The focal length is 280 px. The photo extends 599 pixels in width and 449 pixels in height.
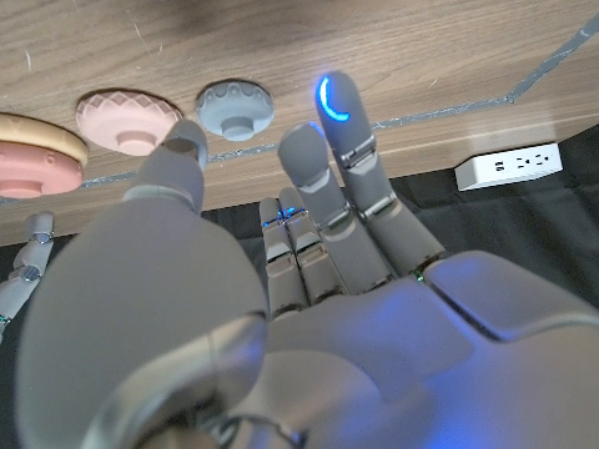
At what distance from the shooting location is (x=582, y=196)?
1.692 ft

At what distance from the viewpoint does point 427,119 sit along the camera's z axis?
0.31m

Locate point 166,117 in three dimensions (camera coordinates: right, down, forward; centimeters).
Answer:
(-10.0, -7.4, 20.8)

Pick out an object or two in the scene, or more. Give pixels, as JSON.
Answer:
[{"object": "pink ring", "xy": [126, 117]}, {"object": "grey ring", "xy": [235, 109]}]

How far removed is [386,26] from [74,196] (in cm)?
42.8

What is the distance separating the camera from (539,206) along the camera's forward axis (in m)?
0.53

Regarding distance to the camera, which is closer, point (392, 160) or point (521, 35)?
point (521, 35)

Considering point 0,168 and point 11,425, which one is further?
point 11,425

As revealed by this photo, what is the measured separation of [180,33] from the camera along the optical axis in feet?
0.51

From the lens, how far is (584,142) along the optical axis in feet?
1.70

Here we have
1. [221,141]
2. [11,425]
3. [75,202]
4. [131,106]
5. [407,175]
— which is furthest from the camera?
[11,425]

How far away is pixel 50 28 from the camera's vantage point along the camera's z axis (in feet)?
0.46

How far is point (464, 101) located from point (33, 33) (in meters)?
0.34

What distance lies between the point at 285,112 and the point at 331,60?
69 millimetres

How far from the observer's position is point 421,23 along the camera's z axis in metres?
0.18

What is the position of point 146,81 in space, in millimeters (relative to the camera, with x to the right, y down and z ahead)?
(-104, -89, 188)

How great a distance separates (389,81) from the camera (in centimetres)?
23.3

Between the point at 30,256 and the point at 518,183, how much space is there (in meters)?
0.73
